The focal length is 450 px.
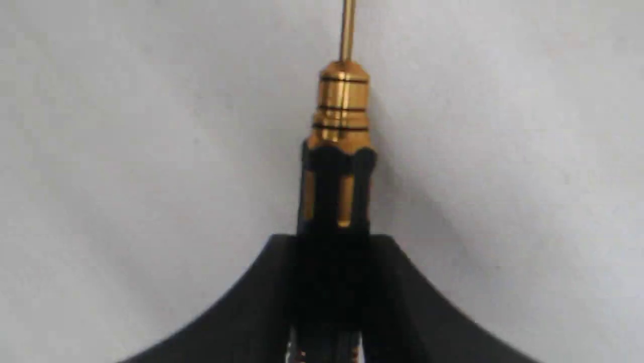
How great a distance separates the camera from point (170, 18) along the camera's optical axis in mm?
136

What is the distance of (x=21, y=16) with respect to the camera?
0.145 m

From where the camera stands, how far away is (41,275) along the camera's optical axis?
16.3 cm

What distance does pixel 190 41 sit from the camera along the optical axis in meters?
0.137

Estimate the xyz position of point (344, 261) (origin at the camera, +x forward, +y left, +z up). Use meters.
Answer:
(0.099, -0.005, -0.020)

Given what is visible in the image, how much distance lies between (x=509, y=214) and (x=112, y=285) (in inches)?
5.26

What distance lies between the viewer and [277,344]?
6.7 centimetres

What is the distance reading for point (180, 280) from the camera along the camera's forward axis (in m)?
0.154

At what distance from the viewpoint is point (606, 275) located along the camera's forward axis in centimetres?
13.0

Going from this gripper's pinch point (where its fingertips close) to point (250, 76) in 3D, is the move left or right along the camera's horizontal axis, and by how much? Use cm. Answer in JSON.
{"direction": "left", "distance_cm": 2.4}

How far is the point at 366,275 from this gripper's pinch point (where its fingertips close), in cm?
2.9

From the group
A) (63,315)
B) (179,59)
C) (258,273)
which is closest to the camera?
(258,273)

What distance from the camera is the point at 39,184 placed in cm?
15.6

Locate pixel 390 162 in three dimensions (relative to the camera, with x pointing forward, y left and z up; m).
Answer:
(0.134, -0.020, 0.003)

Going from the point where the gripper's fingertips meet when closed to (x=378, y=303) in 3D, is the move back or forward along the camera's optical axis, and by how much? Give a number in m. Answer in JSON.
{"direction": "back", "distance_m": 0.039}

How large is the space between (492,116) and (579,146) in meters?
0.024

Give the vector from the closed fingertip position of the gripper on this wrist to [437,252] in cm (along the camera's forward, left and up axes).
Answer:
(1.6, -3.3, 0.2)

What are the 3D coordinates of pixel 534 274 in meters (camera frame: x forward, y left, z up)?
(0.134, -0.062, -0.031)

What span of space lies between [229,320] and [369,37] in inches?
3.42

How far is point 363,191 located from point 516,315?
68 millimetres

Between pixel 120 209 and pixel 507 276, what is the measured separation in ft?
0.413

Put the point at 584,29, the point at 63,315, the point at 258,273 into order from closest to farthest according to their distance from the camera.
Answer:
the point at 258,273, the point at 584,29, the point at 63,315

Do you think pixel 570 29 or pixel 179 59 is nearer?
pixel 570 29

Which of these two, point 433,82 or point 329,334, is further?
point 433,82

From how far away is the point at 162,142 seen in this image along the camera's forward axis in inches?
5.71

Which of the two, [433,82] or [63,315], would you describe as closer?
[433,82]

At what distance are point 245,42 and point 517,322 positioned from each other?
118mm
